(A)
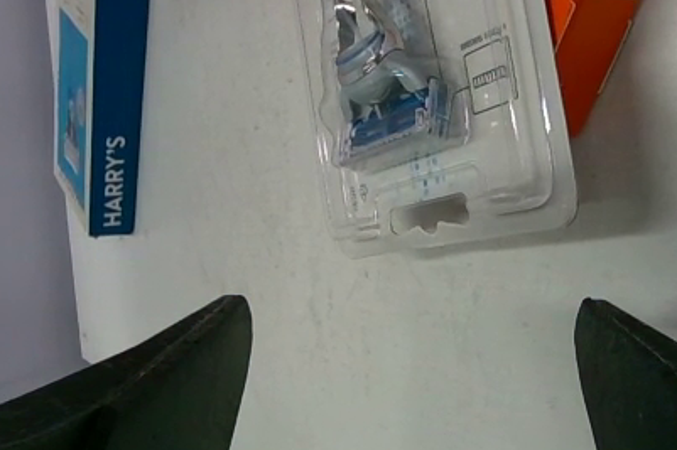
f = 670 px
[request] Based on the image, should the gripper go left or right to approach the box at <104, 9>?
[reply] left
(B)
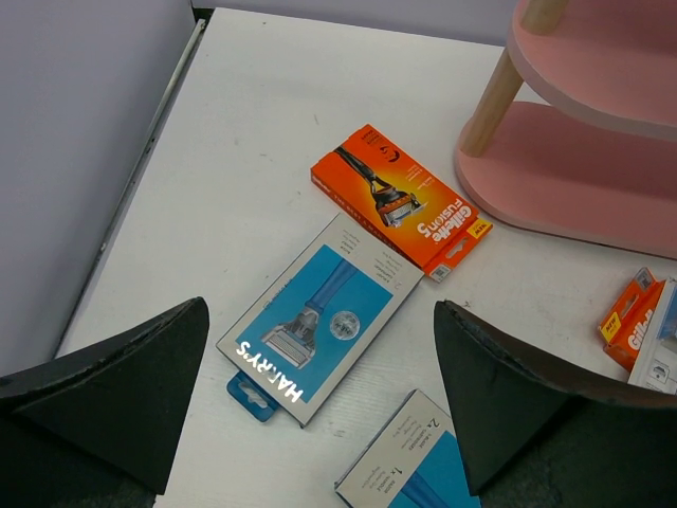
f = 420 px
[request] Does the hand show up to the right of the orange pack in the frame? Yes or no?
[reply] No.
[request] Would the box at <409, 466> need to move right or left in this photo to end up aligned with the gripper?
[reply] left
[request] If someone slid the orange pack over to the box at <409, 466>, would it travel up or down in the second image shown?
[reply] down
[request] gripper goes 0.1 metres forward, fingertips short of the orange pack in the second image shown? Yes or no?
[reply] Yes.
